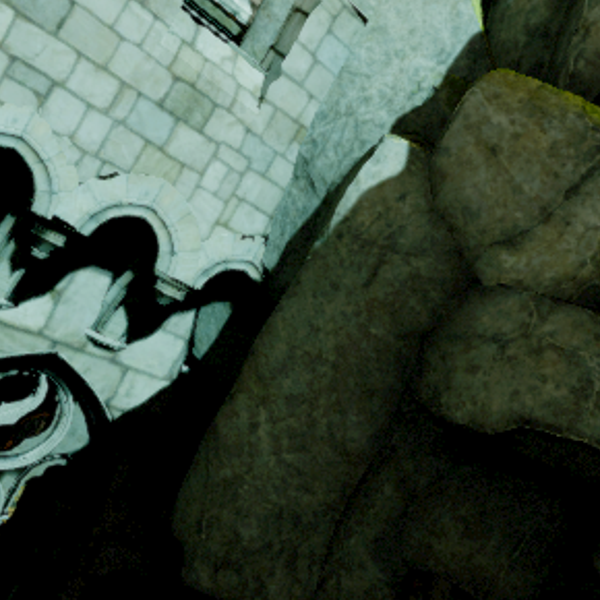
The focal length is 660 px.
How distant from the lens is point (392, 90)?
688 centimetres

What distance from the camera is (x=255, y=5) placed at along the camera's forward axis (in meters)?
13.6

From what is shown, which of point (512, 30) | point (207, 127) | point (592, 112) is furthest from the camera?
point (512, 30)

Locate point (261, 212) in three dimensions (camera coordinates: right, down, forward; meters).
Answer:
(-0.36, -0.92, 7.16)

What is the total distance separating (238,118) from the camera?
22.1 ft

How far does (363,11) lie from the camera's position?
7.08m

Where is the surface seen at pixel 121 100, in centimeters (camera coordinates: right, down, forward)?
(-153, -176, 618)

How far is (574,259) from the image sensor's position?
17.7 feet

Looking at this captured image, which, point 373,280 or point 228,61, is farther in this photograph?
point 228,61

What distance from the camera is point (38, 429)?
31764mm

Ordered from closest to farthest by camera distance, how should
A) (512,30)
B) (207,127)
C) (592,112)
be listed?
(592,112)
(207,127)
(512,30)

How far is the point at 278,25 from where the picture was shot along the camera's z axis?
7.41 metres

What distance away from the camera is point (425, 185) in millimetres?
6222

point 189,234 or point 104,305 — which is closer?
point 189,234

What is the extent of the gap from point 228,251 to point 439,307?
2.37 meters

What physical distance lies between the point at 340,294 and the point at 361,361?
0.66 metres

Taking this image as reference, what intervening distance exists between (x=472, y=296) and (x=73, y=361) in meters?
4.45

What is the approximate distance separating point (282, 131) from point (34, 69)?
2.31 meters

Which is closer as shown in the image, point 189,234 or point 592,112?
point 592,112

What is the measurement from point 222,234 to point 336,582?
3.63 m

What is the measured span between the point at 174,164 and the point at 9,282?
2044 mm

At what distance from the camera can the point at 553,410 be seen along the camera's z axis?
190 inches

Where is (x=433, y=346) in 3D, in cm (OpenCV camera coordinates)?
(123, 42, 587)
